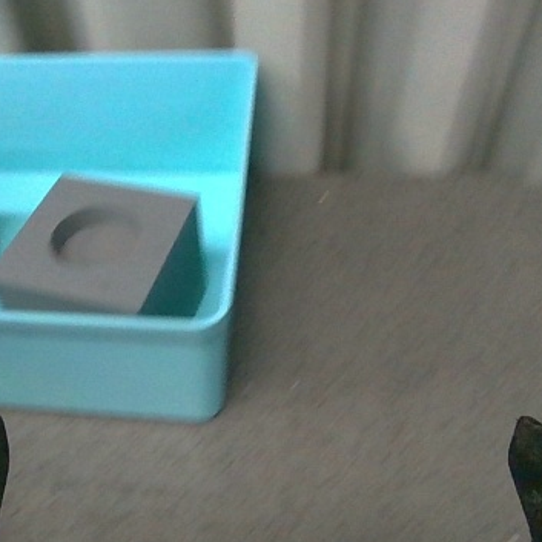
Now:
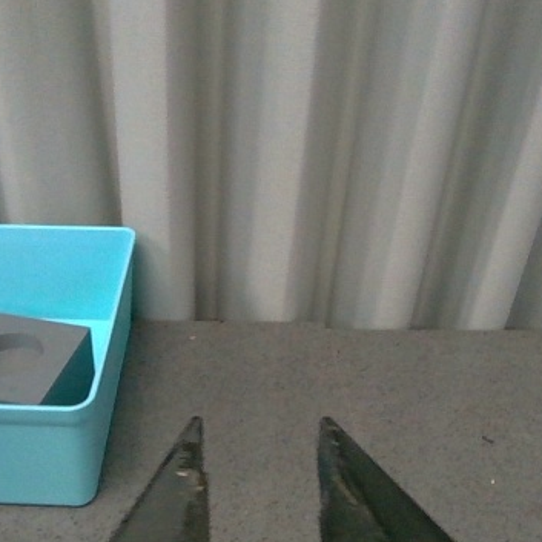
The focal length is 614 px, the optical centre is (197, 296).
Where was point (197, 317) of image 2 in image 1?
[325, 165]
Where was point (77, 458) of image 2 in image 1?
[204, 375]
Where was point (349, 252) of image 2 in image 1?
[540, 76]
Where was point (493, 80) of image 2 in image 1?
out of view
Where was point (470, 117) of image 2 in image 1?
out of view
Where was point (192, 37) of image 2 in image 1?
out of view
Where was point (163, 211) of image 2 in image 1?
[295, 26]
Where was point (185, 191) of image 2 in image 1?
out of view
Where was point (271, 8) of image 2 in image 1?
out of view
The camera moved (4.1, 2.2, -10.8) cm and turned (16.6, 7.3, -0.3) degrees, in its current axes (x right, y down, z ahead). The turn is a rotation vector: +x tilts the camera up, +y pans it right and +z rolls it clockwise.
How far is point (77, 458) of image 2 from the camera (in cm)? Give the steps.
In image 1: (204, 375)
Lens distortion: small
With the camera's turn undone = (204, 375) rotated by (-16.6, -7.3, 0.3) degrees = (121, 570)
Shift in y = 570 - 458 = 112 px
Pixels from centre = 570 - 296 = 274 px
Depth = (focal length * move down - pixels from centre * move ahead) / shift = (614 * 2.2 - 274 * (-10.8)) / 112 = (1350.8 - (-2959.2)) / 112 = 4310 / 112 = 38.5 cm
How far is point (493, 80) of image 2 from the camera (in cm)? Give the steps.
In image 1: out of view, so can't triangulate
Depth by eye ≈ 51.5 cm
